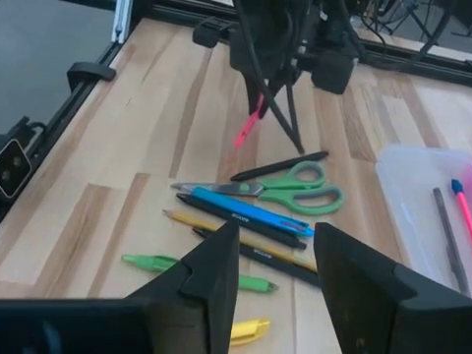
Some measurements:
- end effector to the yellow pen seen at (x=248, y=330) axial: 0.102 m
- L/R of the grey pen seen at (x=453, y=251) w.r.t. gripper: right
- the yellow pen seen at (x=248, y=330) L-R distance from jaws: 0.010 m left
- the grey pen seen at (x=453, y=251) depth value: 0.351 m
- gripper-frame vertical shift to the yellow pen seen at (x=248, y=330): 0.149 m down
